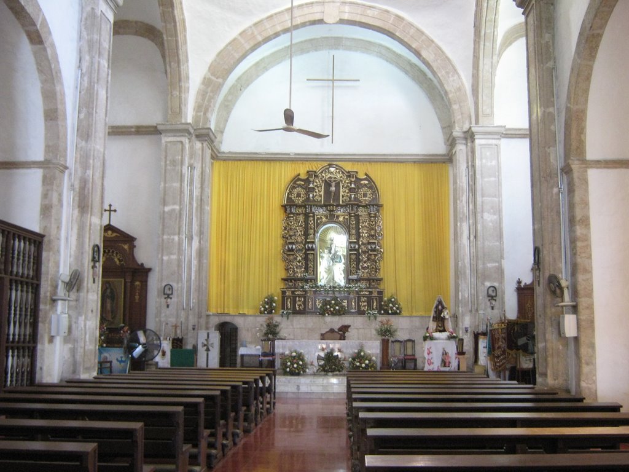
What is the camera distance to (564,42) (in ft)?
30.0

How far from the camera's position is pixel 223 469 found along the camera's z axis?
263 inches

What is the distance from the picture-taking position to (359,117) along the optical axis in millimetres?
19969

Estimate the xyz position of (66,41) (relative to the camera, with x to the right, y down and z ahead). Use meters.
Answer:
(-3.42, -2.67, 9.41)

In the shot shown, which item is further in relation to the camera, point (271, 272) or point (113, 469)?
point (271, 272)

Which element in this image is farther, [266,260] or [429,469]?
[266,260]

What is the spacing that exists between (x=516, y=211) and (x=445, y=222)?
2.78 meters

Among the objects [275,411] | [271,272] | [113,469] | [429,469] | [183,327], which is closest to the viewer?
[429,469]

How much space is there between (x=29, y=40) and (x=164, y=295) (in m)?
8.25

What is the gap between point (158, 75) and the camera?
17.5 m

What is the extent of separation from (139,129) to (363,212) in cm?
653

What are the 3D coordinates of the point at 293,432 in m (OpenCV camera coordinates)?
(-0.28, 2.56, 8.89)

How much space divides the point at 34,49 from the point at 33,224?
7.48 feet

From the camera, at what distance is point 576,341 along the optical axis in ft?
28.3

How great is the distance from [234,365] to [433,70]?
367 inches

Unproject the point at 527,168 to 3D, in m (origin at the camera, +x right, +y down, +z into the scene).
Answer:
(5.23, -1.67, 16.81)

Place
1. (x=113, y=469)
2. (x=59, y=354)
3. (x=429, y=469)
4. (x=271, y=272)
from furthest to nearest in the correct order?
(x=271, y=272) → (x=59, y=354) → (x=113, y=469) → (x=429, y=469)

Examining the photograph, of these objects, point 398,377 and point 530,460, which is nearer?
point 530,460

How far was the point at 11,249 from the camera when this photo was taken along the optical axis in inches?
324

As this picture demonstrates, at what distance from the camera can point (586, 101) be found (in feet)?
29.0

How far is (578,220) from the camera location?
873 cm

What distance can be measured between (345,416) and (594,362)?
12.6ft

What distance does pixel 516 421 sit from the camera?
500 centimetres
